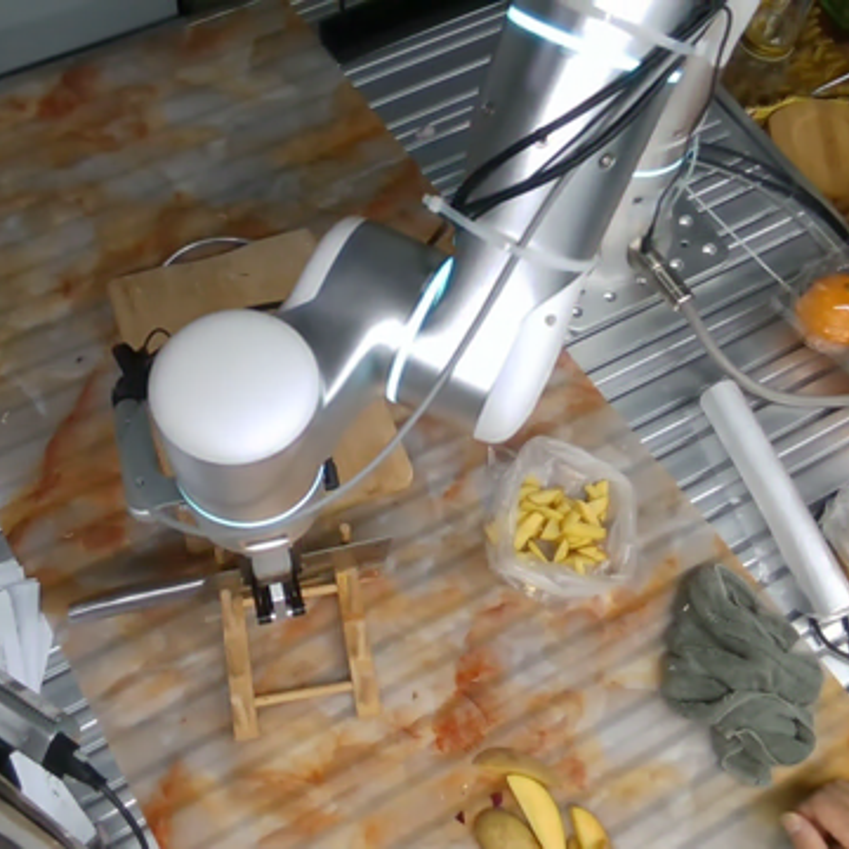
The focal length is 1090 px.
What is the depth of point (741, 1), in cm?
88.2
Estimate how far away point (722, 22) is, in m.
0.90
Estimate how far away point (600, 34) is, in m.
0.55
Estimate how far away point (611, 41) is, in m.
0.56
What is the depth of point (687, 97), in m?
1.00
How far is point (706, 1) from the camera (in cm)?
56.6
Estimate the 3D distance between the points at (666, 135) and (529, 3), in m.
0.51
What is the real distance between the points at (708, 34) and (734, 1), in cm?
4.3
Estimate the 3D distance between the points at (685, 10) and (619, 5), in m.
0.04
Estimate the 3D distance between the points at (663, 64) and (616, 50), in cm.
3.1
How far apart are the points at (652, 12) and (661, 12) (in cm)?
0.5
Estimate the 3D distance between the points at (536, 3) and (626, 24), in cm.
4.9
